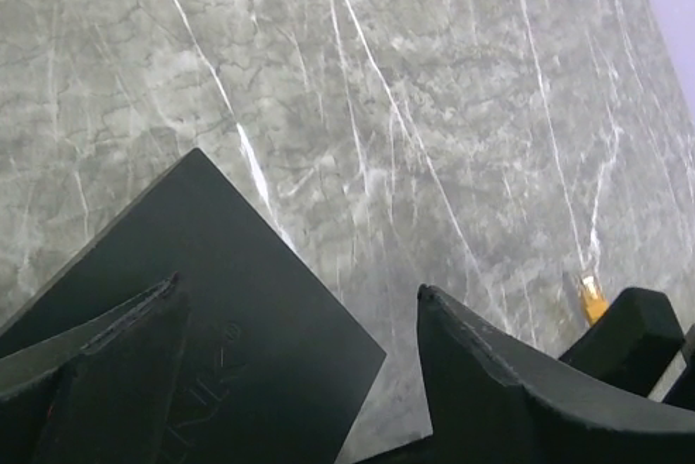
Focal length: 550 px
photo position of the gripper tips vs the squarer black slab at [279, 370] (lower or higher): higher
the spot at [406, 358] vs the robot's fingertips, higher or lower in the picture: lower
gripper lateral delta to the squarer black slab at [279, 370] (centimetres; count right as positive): -0.6
